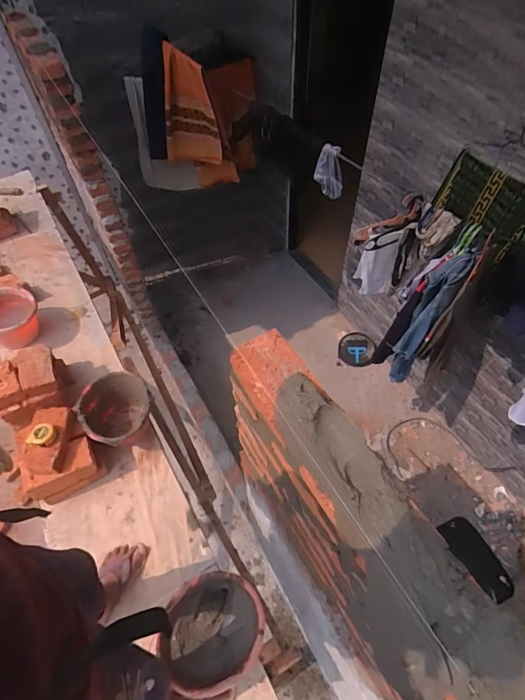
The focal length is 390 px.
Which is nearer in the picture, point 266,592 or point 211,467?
point 266,592

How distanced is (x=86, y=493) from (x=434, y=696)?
44.29 inches

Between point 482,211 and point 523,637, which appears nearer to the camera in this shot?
point 523,637

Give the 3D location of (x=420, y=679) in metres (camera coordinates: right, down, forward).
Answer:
(0.173, 0.361, 0.427)

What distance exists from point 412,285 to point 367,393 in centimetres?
138.7

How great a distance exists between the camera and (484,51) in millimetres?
1394

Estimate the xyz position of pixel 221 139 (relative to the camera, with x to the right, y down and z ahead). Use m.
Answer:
(-0.235, -1.207, 2.233)

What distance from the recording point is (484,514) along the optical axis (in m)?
2.277

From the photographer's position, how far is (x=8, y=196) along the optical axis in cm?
217.0

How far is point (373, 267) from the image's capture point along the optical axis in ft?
5.758

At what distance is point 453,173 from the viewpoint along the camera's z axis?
5.570 ft

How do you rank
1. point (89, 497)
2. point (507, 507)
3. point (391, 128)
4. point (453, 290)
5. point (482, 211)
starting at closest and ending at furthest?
point (89, 497) < point (453, 290) < point (482, 211) < point (391, 128) < point (507, 507)

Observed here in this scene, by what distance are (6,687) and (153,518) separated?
1.029m

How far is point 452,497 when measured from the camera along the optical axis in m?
2.357

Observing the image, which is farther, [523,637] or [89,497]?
[89,497]

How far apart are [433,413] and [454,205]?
1449 mm

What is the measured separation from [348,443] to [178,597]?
713 mm

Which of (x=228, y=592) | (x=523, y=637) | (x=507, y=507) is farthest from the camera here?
(x=507, y=507)

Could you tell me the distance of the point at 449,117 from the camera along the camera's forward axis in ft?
5.392

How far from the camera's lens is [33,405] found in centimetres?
129.0

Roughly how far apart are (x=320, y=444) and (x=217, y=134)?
211.1 centimetres

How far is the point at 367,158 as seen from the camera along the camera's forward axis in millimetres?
2130

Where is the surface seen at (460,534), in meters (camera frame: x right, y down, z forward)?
(0.942, 0.879, 1.855)
